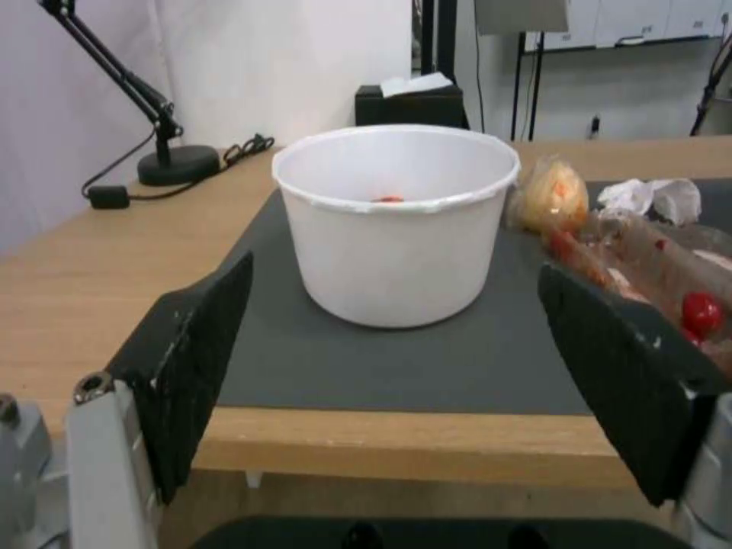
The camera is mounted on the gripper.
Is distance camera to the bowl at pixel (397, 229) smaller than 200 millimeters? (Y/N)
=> N
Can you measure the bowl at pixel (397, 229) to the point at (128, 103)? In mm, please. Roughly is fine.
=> roughly 814 millimeters
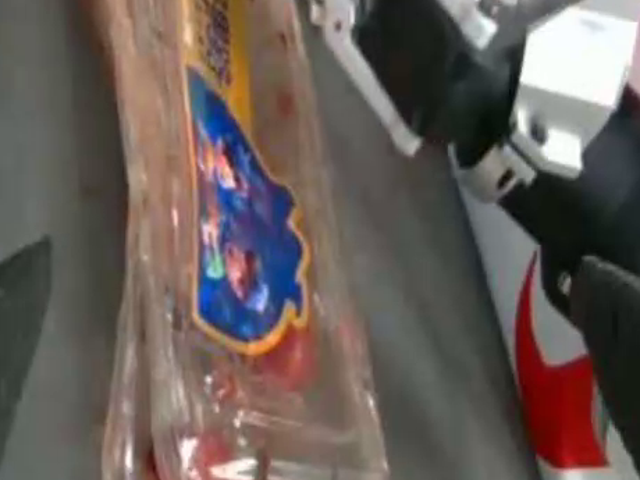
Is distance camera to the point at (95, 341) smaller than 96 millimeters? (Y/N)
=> N
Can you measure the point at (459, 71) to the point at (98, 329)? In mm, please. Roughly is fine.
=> roughly 115 millimeters
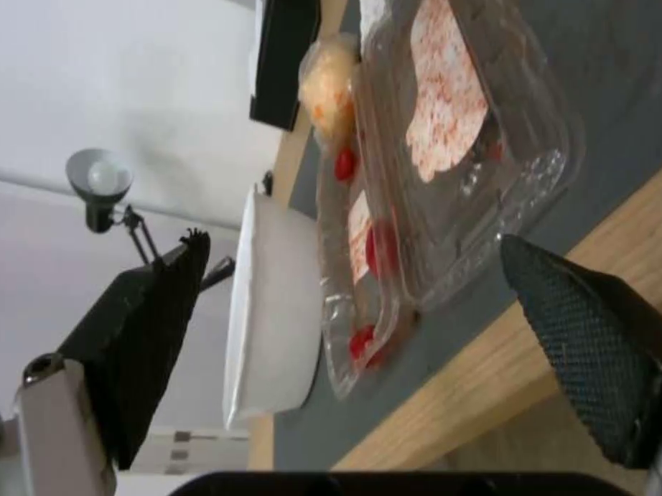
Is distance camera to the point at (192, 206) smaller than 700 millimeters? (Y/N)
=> N
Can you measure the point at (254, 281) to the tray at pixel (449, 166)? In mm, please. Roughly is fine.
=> roughly 222 millimeters
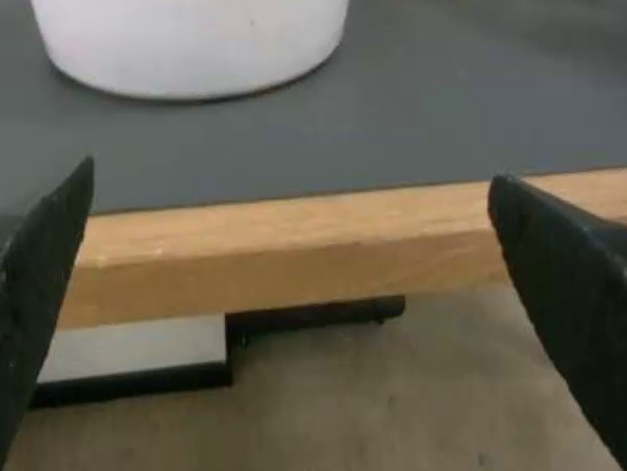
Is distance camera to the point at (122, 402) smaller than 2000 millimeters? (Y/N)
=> Y
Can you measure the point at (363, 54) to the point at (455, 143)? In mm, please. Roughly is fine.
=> roughly 92 millimeters
